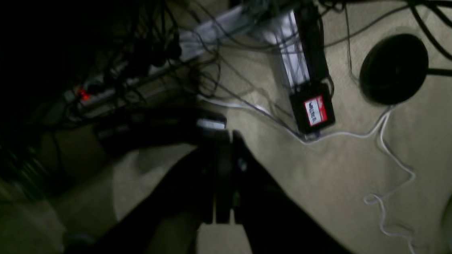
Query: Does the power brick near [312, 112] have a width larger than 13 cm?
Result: no
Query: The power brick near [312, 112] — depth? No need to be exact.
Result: It's roughly 58 cm from the lens.
